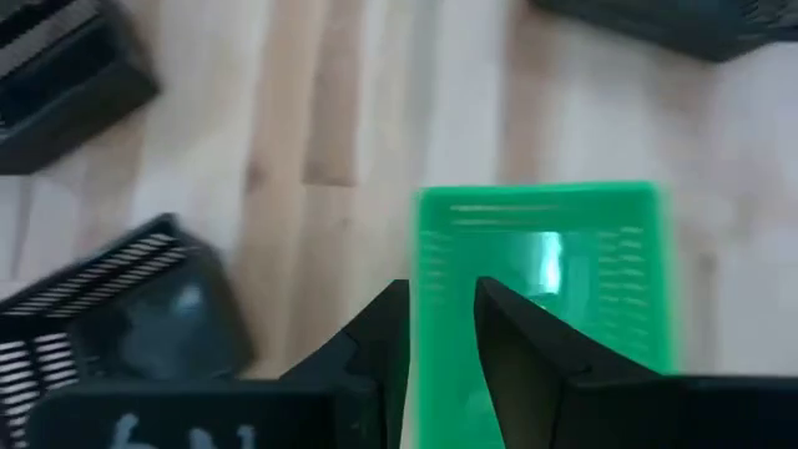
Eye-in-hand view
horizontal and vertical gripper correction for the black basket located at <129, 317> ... Left: 212 mm; down: 110 mm.
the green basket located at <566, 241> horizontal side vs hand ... Right.
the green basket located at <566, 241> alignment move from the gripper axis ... Right: 91 mm; down: 40 mm.
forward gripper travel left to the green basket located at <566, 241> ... 133 mm.
